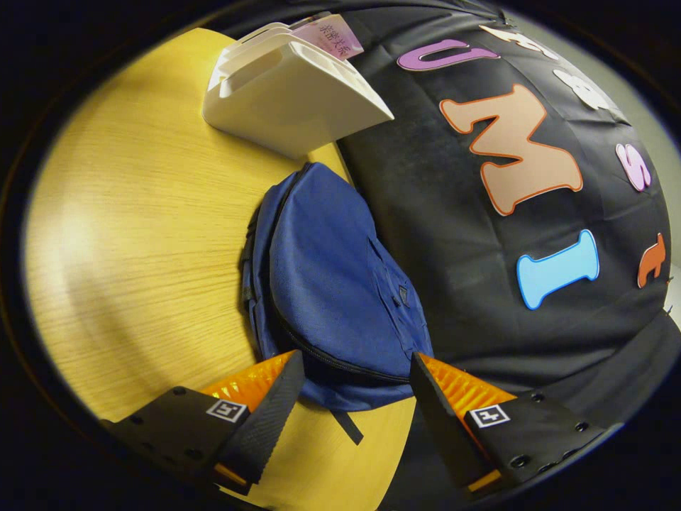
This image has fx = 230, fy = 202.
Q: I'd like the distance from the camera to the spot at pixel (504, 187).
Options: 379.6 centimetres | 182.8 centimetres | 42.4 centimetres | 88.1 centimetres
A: 42.4 centimetres
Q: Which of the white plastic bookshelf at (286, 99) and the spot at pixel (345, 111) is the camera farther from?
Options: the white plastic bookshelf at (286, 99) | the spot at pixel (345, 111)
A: the spot at pixel (345, 111)
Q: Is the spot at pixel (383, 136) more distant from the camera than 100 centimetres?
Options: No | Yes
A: No
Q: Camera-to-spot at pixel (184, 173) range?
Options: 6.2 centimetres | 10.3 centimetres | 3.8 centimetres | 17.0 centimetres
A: 17.0 centimetres
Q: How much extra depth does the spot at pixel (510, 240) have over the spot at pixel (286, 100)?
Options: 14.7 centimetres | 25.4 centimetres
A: 25.4 centimetres
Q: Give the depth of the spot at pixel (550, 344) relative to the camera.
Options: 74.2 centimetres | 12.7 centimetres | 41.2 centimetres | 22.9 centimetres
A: 41.2 centimetres
